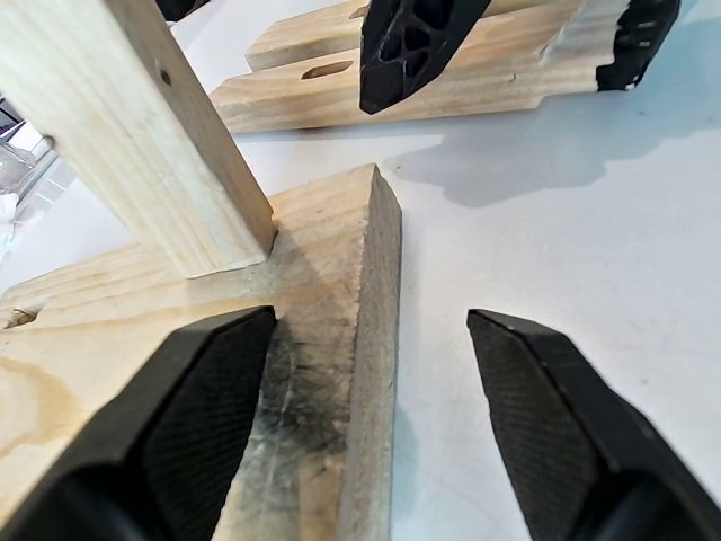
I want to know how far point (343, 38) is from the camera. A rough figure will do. 22 cm
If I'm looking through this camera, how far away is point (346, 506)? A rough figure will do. 8 cm
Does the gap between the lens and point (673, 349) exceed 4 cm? yes
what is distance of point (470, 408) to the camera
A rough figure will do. 10 cm
